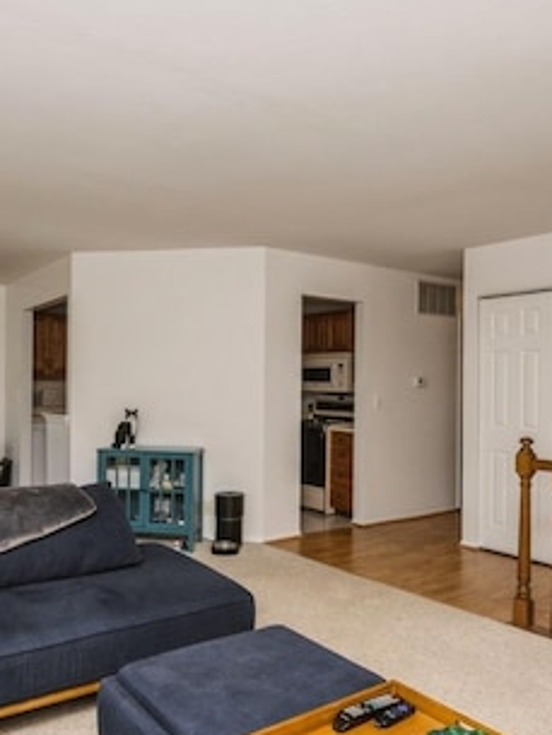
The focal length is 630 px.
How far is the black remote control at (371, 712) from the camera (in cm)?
173.3
